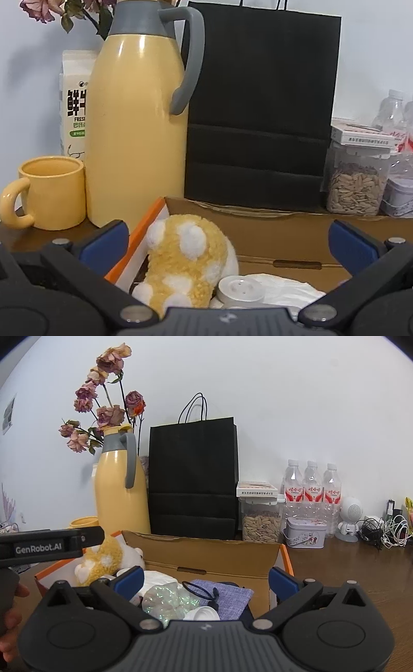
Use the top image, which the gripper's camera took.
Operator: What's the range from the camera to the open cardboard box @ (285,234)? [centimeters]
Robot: 34.2 centimeters.
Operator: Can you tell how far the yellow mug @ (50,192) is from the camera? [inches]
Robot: 14.3 inches.
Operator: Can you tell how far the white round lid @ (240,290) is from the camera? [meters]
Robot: 0.247 meters.
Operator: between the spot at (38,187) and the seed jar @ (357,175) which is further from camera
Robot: The seed jar @ (357,175).
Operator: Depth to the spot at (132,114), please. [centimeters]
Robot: 35.4 centimeters.
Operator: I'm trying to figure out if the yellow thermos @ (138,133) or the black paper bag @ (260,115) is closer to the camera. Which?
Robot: The yellow thermos.
